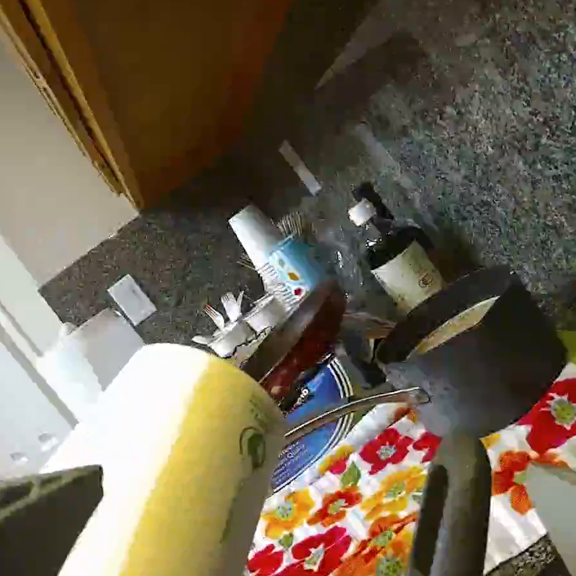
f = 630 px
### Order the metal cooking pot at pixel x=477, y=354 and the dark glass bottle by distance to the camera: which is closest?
metal cooking pot

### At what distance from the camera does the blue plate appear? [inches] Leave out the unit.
26.4

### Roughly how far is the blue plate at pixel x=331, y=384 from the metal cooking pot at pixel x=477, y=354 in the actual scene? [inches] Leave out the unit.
8.5

